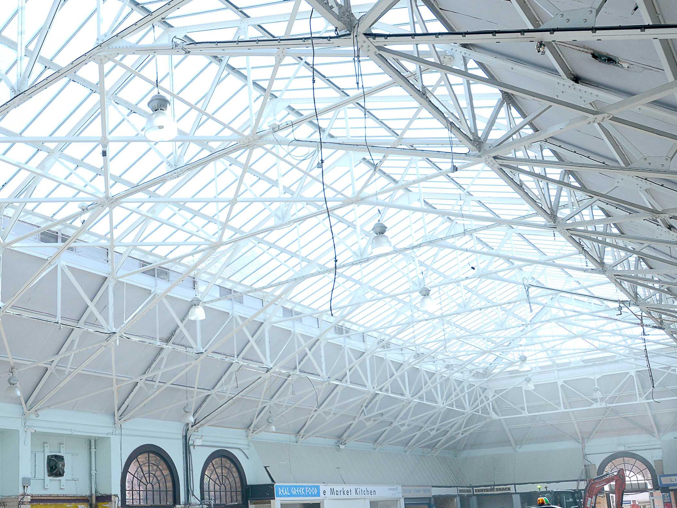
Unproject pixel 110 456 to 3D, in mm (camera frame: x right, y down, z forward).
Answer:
(-8369, 7466, 26352)

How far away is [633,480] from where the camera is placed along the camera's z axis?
2023 inches

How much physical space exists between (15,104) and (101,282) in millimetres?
10921

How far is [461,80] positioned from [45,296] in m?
13.0

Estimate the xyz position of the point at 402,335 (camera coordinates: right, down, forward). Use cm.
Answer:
(276, 382, 3567)

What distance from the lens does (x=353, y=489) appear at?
38.0 m

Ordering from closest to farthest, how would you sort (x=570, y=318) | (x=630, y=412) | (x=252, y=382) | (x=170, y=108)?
(x=170, y=108) < (x=252, y=382) < (x=570, y=318) < (x=630, y=412)

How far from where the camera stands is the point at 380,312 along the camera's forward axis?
33287 millimetres

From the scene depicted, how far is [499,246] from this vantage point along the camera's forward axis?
98.5ft

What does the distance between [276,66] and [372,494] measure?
102 feet

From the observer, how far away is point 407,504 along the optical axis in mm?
44041

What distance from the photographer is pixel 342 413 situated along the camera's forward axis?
37754 mm

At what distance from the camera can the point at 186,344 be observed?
26578 millimetres

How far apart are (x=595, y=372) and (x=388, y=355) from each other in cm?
1431

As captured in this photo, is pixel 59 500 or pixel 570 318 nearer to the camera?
pixel 59 500

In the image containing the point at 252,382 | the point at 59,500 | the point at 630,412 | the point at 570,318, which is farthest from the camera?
the point at 630,412

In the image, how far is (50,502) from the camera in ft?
78.9

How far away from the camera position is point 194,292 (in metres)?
25.9

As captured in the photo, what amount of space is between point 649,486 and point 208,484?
93.7 ft

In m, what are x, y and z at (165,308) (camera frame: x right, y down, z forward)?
(-5.91, 1.85, 25.19)

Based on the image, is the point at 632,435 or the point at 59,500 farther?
the point at 632,435

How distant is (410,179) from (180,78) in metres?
6.85

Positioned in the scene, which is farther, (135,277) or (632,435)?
(632,435)
